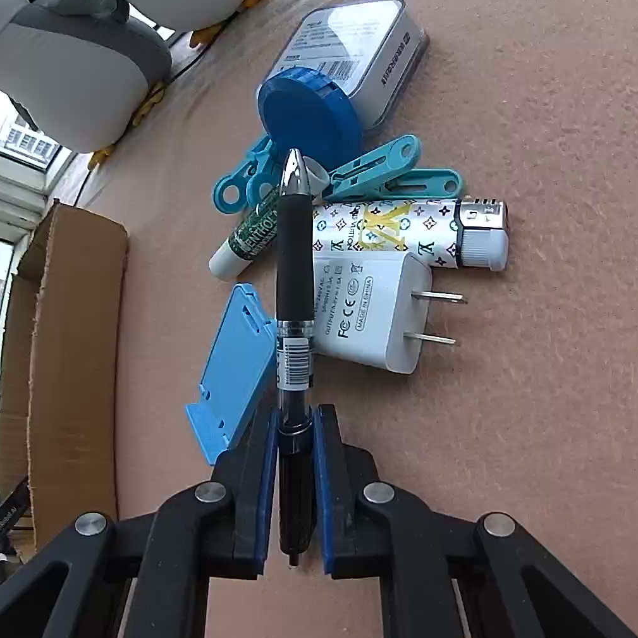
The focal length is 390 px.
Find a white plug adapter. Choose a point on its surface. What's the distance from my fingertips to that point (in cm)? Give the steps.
Where the fingertips would meet: pixel (297, 422), depth ≈ 12.9 cm
White plug adapter: pixel (371, 297), depth ≈ 11.2 cm
Forward = object depth − fingertip depth = 11.2 − 12.9 = -1.7 cm
Right of the fingertips ≈ 2.1 cm
Down from the fingertips ≈ -4.2 cm
Total distance = √(forward² + right² + down²) = √((-1.7)² + 2.1² + (-4.2)²) = 5.0 cm
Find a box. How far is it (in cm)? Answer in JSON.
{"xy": [58, 351], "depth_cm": 21.3}
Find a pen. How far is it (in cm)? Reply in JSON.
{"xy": [297, 506], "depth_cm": 11.2}
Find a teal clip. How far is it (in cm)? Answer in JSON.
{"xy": [385, 172], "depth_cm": 11.8}
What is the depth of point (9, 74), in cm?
26.4
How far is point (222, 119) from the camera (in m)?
0.239
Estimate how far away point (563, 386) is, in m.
0.091
